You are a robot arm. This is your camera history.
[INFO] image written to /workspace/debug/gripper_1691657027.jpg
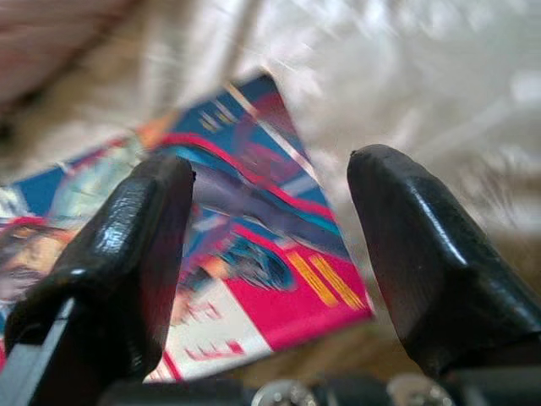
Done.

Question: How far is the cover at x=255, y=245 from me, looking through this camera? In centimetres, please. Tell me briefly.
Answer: Approximately 17.4 cm.

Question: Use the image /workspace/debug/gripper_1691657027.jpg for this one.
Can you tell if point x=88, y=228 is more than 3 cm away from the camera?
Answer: yep

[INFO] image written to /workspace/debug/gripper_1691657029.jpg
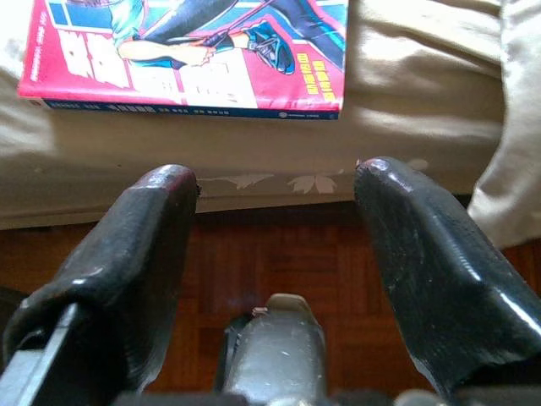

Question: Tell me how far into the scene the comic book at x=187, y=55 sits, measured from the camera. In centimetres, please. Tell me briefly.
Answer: Somewhere near 20.8 cm.

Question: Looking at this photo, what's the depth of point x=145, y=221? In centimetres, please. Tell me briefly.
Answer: I'd estimate 6.4 cm.

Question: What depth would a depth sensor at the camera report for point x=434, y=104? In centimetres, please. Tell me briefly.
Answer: About 21.4 cm from the camera.

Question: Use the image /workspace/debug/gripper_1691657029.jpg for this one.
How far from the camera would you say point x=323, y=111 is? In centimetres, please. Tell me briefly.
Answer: Close to 20.9 cm.

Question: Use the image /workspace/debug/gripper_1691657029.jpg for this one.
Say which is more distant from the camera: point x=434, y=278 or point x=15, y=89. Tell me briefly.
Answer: Point x=15, y=89 is the farther one.

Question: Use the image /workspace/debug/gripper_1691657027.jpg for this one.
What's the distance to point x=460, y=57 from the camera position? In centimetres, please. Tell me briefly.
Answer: The depth is 20.8 cm.

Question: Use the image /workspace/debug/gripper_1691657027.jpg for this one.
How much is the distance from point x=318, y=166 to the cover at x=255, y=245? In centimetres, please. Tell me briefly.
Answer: ~5.9 cm

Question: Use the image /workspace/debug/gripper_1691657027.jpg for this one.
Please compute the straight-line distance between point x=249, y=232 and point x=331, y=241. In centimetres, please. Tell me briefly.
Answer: ~4.2 cm

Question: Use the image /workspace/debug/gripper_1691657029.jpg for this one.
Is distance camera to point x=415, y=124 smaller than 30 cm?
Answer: yep

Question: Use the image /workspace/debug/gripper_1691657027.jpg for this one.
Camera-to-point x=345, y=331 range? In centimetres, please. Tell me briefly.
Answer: About 16.9 cm.

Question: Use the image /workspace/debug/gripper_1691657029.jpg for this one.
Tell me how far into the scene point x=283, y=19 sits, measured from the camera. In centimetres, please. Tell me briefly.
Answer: I'd estimate 21.0 cm.

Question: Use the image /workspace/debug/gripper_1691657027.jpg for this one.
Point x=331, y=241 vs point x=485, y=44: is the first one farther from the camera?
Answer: nope

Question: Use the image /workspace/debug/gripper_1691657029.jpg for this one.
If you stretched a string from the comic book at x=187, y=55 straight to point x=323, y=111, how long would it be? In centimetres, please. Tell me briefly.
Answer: Approximately 9.1 cm.

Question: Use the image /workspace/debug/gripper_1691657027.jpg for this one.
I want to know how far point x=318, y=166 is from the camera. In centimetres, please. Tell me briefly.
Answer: The depth is 19.4 cm.

